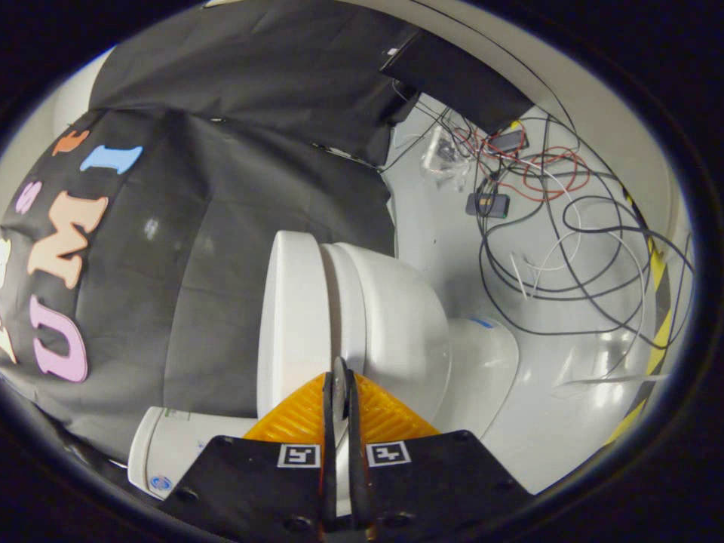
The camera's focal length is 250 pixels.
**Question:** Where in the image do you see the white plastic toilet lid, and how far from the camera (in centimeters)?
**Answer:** (292, 317), 14 cm

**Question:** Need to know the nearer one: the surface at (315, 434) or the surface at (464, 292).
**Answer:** surface at (315, 434)

